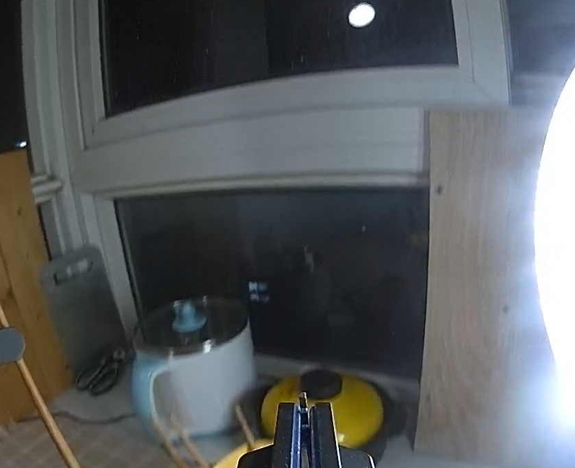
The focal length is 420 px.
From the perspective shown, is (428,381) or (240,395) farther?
(240,395)

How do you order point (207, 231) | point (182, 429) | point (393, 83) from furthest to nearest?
point (207, 231)
point (182, 429)
point (393, 83)

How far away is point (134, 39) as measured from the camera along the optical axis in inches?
24.83

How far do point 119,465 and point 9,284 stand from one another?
0.356 metres

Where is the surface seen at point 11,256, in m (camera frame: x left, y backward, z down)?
(0.465, -0.607, 0.018)

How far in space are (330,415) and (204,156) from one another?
519mm

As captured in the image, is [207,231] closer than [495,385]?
No

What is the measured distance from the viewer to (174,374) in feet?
1.633

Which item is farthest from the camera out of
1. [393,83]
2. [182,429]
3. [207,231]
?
[207,231]

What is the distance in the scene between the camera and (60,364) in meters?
0.675

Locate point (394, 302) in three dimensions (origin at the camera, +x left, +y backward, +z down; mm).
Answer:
(-150, -578, 95)

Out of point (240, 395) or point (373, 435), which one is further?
point (240, 395)

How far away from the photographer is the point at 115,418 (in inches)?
23.18

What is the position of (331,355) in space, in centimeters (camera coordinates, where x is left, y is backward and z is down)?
(-7.0, -65.2, 19.2)

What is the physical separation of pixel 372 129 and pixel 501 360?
0.294 metres

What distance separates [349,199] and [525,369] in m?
0.311

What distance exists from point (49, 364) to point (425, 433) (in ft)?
2.084

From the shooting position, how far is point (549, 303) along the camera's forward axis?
0.650 ft

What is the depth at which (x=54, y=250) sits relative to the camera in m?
0.743

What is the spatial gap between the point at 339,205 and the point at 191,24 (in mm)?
352

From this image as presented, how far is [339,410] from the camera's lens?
43.2cm

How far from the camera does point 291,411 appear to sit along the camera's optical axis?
0.108m

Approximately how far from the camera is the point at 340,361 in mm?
644
